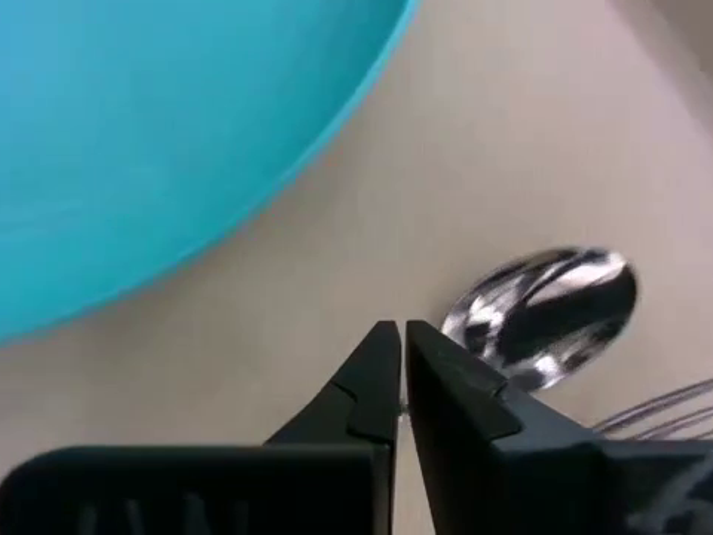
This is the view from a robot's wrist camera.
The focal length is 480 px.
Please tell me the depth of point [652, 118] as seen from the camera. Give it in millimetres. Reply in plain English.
The range from the camera to point [652, 118] is 142 mm.
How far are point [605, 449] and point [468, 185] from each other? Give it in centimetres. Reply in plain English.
In the real scene, point [605, 449] and point [468, 185] are separated by 10.9 cm, point to point.
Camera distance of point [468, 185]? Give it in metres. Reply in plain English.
Point [468, 185] is at a depth of 0.137 m.
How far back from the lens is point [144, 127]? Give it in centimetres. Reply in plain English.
Point [144, 127] has a depth from the camera of 12.4 cm.
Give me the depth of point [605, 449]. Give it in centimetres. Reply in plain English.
Point [605, 449] appears at a camera distance of 3.5 cm.
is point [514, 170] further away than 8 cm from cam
Yes
